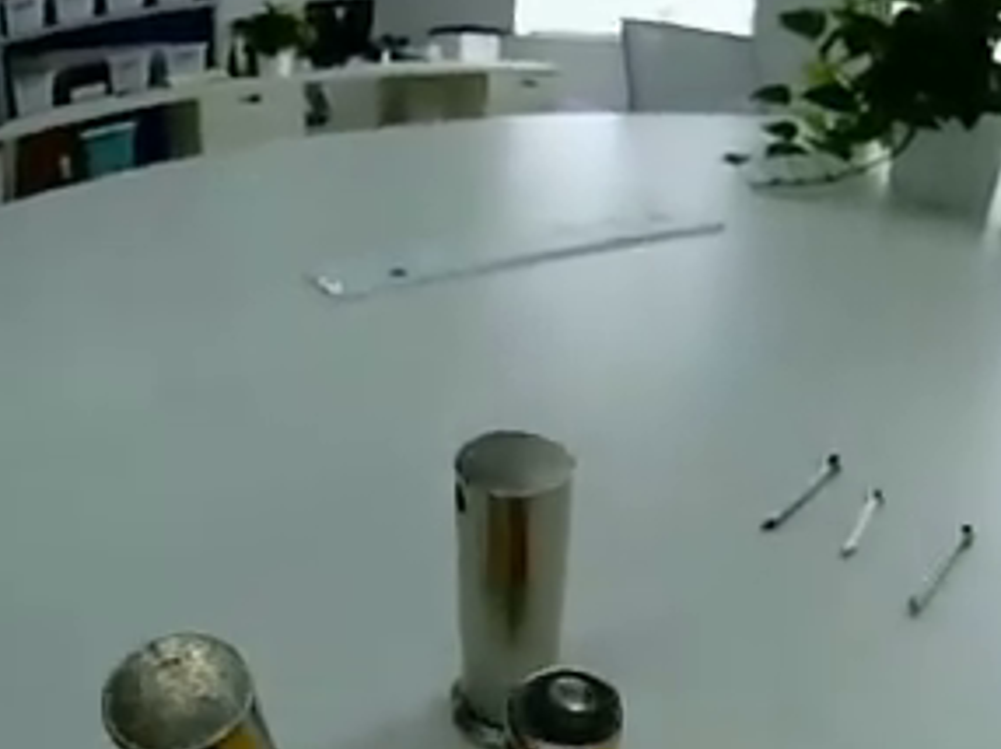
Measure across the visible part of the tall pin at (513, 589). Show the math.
Actual span ≈ 1.8 cm
Edges: (460, 589), (565, 589)
Apparent span = 565 − 460 = 105 px
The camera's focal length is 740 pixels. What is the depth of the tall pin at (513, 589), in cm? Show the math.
Distance = focal length × actual span ÷ apparent span = 740 × 1.8 ÷ 105 = 12.7 cm
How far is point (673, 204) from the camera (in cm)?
56.6
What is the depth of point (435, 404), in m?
0.27
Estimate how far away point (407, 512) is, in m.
0.21
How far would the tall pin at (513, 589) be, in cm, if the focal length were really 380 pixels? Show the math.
Distance = focal length × actual span ÷ apparent span = 380 × 1.8 ÷ 105 = 6.5 cm
